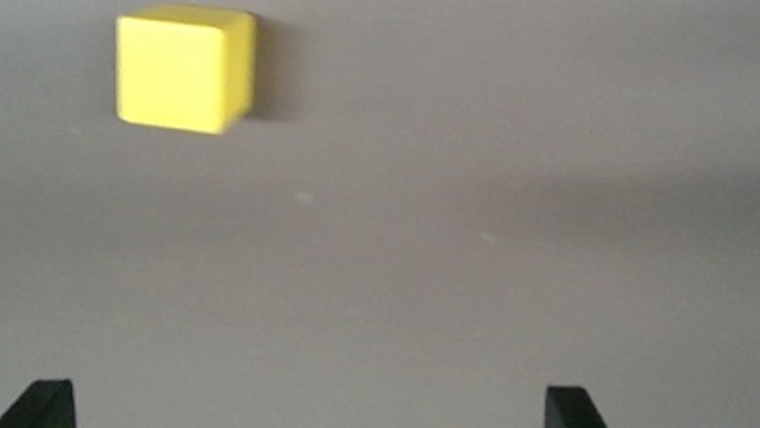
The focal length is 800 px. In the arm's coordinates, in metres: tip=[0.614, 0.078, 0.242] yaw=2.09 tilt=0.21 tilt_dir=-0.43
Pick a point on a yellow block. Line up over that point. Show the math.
Yellow block: at (184, 54)
Going straight down, the gripper lands at: (427, 118)
Error right in the picture ~ -0.103 m
Error up in the picture ~ 0.040 m
Picture right, in the arm's axes = (cos(yaw), sin(yaw)) = (cos(2.09), sin(2.09)) = (-0.496, 0.868)
Picture up, in the arm's axes = (-sin(yaw), cos(yaw)) = (-0.868, -0.496)
Move = error right * picture right + error up * picture up = -0.103 * (-0.496, 0.868) + 0.040 * (-0.868, -0.496) = (0.016, -0.109) m
Goal = tip + move = (0.614, 0.078) + (0.016, -0.109) = (0.630, -0.031) m
Distance to move = sqrt(0.016**2 + (-0.109)**2) = 0.110 m
Lined up already (within 0.02 m)? 0.110 >= 0.02, so no
